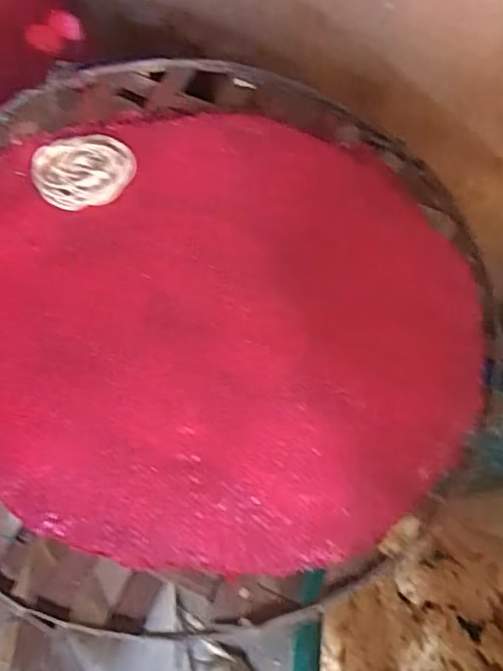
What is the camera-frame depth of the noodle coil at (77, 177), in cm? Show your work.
Opposite edges: (29, 169), (137, 169)
True size across the line of sight ≈ 7.7 cm
Size in pixels = 137 − 29 = 108 px
Focal length ≈ 620 px
Depth = focal length × true size ÷ size in pixels = 620 × 7.7 ÷ 108 = 44.2 cm
